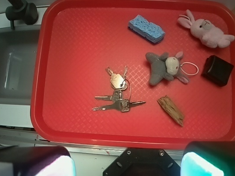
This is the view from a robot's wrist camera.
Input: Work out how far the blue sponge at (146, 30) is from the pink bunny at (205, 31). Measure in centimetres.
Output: 11.1
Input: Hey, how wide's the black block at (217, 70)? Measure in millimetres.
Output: 50
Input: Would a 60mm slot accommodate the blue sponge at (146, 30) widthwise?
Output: Yes.
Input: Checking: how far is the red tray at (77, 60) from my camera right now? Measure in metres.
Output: 0.303
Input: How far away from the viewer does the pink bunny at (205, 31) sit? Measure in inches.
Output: 10.4
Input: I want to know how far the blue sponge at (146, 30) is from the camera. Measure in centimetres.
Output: 28.2
